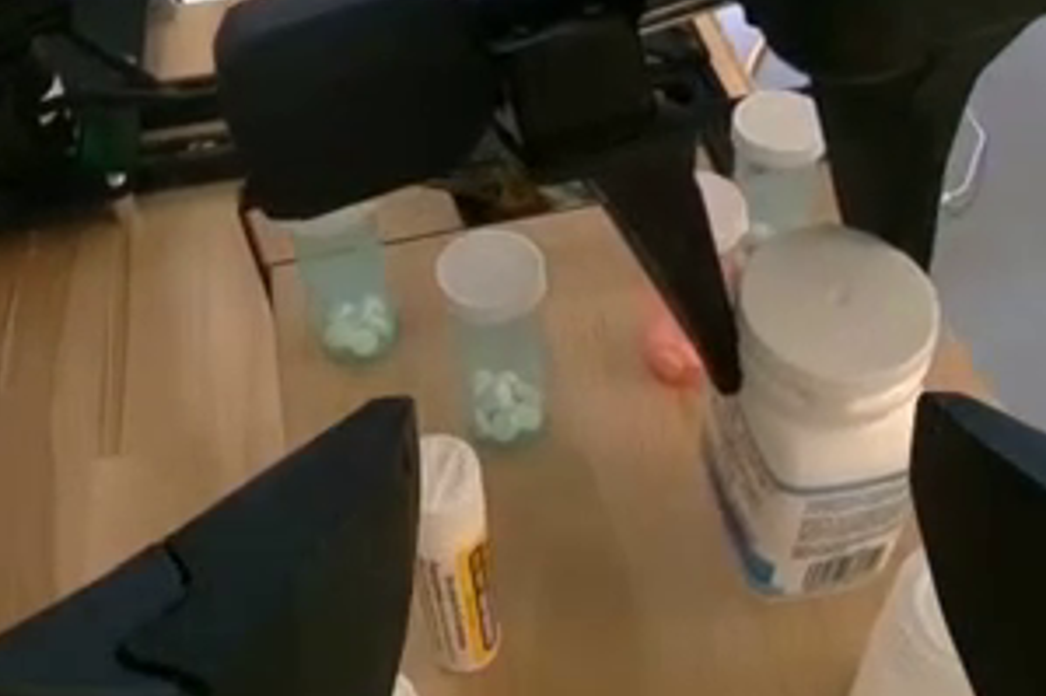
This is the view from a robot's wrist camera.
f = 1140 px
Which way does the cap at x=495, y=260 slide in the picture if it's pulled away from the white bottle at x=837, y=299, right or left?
left
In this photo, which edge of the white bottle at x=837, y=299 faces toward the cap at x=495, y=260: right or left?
left
